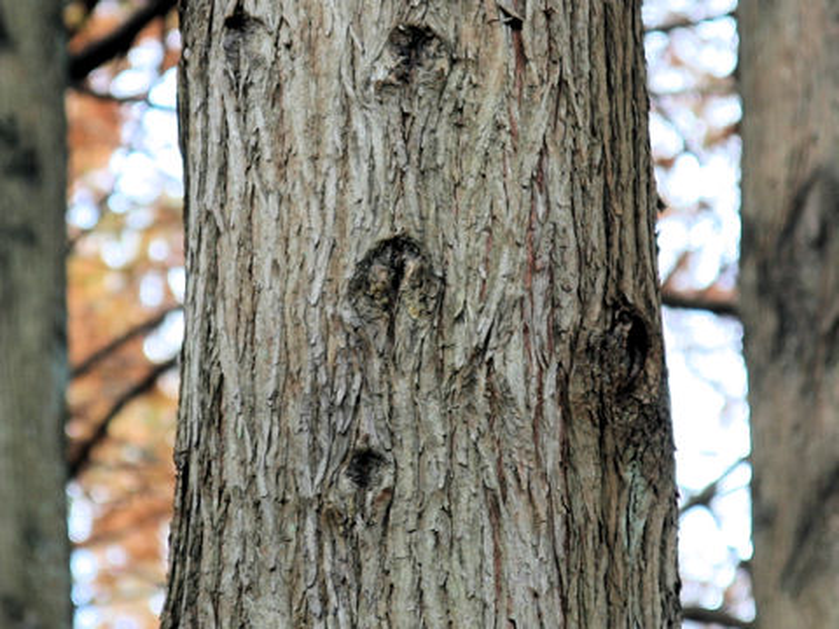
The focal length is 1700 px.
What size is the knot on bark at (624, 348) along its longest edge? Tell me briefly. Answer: Around 0.05 meters long.
